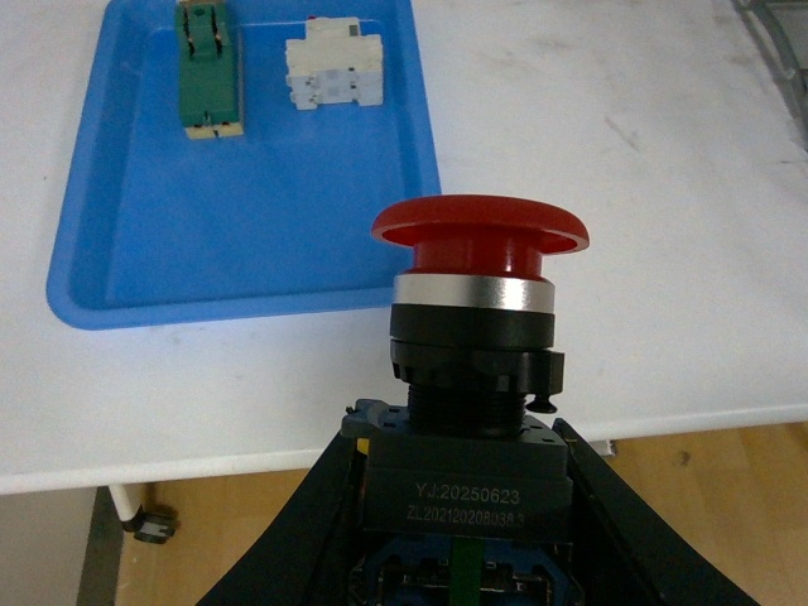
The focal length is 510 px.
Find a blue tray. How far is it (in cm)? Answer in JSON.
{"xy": [183, 230], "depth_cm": 37.0}
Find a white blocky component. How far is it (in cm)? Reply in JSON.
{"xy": [335, 66], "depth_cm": 38.9}
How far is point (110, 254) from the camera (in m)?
0.356
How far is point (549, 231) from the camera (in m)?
0.081
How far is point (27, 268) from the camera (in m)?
0.356
